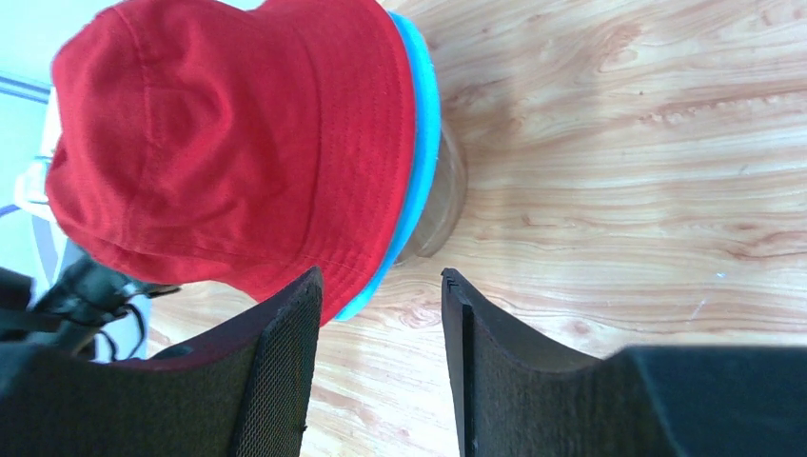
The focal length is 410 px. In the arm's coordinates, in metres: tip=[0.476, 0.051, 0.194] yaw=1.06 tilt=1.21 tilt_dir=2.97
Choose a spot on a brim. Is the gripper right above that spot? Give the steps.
Brim: pixel (345, 29)
Where the gripper would land: (562, 296)
Offset right in the image ≈ -0.050 m
Offset up in the image ≈ 0.142 m
Image right, in the arm's axes = (cos(yaw), sin(yaw)) = (cos(1.06), sin(1.06)) = (0.489, 0.872)
Image up, in the arm's axes = (-sin(yaw), cos(yaw)) = (-0.872, 0.489)
Move = offset right × image right + offset up × image up = -0.050 × (0.489, 0.872) + 0.142 × (-0.872, 0.489) = (-0.148, 0.026) m
Target = tip + move = (0.476, 0.051) + (-0.148, 0.026) = (0.328, 0.077) m
Length of the move = √((-0.148)² + 0.026²) = 0.150 m
Lined up (within 0.02 m)? 0.150 ≥ 0.02, so no
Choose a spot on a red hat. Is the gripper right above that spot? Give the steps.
Red hat: pixel (227, 176)
Where the gripper would land: (562, 296)
Offset right in the image ≈ -0.074 m
Offset up in the image ≈ 0.049 m
Image right, in the arm's axes = (cos(yaw), sin(yaw)) = (cos(1.06), sin(1.06)) = (0.489, 0.872)
Image up, in the arm's axes = (-sin(yaw), cos(yaw)) = (-0.872, 0.489)
Move = offset right × image right + offset up × image up = -0.074 × (0.489, 0.872) + 0.049 × (-0.872, 0.489) = (-0.079, -0.041) m
Target = tip + move = (0.476, 0.051) + (-0.079, -0.041) = (0.397, 0.010) m
Length of the move = √((-0.079)² + (-0.041)²) = 0.089 m
Lined up (within 0.02 m)? 0.089 ≥ 0.02, so no
